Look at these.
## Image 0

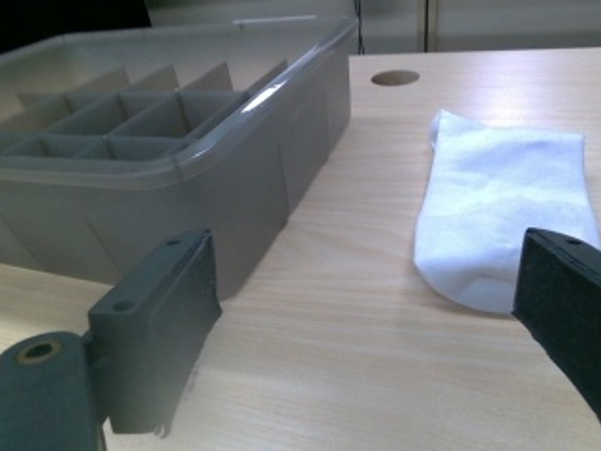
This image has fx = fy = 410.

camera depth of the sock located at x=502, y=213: 0.20 m
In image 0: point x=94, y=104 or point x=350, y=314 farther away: point x=94, y=104
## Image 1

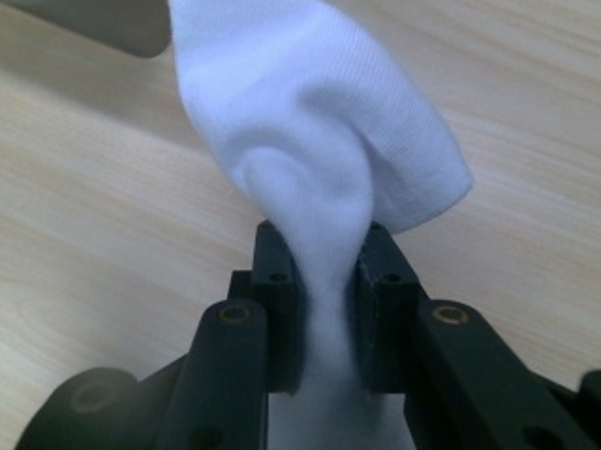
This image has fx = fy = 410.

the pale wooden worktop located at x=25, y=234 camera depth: 0.18 m
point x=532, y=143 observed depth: 0.17 m
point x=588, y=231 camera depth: 0.17 m
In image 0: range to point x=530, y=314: 0.09 m
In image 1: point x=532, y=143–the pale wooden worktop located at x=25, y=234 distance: 0.23 m
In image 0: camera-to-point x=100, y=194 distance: 0.16 m
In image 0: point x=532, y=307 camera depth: 0.09 m
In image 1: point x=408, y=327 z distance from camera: 0.08 m
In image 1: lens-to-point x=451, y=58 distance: 0.17 m
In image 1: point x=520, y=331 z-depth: 0.17 m
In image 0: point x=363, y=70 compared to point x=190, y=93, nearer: point x=190, y=93
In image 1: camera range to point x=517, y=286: 0.17 m
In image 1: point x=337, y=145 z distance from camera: 0.08 m
